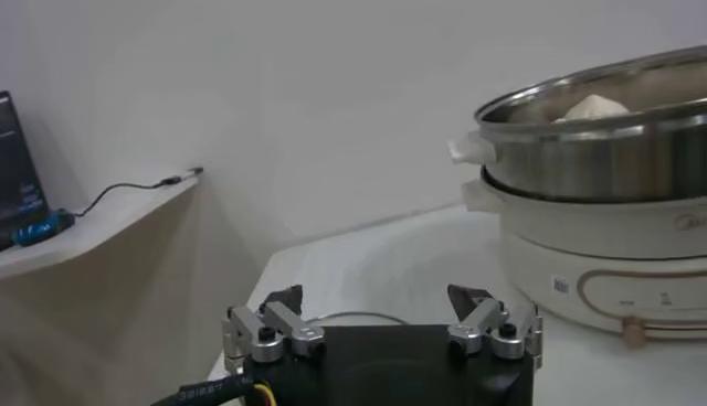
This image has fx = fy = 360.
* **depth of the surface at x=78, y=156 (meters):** 0.739
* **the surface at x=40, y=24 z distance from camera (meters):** 0.659
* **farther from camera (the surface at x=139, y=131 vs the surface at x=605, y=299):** surface at x=139, y=131
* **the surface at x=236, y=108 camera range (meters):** 0.699
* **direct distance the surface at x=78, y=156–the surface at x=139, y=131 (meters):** 0.147
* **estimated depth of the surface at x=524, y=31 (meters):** 0.638
